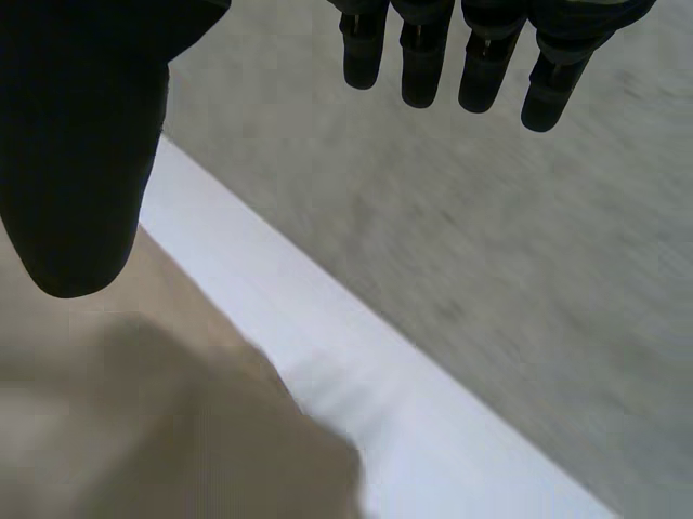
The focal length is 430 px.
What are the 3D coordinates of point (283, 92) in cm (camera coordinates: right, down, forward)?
(-9.5, -26.0, 67.7)

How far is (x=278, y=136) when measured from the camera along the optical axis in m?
0.692

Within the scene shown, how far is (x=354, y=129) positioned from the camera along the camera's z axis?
2.048 feet

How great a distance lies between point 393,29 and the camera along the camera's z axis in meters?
0.568

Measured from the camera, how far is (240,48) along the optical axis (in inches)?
27.81

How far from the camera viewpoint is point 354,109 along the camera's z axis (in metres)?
0.620

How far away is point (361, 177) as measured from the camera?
2.063 feet

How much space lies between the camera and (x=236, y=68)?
2.349ft

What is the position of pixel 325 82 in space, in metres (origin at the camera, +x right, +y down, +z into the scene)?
(-0.026, -0.260, 0.638)

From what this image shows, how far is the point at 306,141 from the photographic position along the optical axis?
2.188ft

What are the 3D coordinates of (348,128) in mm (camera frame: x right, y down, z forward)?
(8, -189, 629)

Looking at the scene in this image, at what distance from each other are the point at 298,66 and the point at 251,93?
9.9 cm

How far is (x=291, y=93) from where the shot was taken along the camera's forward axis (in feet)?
2.195
